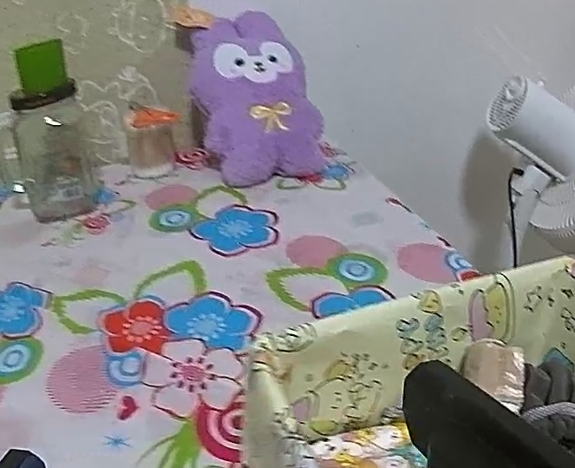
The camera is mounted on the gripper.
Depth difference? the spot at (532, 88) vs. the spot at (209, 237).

16.9 cm

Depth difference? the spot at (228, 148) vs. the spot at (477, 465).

50.2 cm

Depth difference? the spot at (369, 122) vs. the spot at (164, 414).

47.3 cm

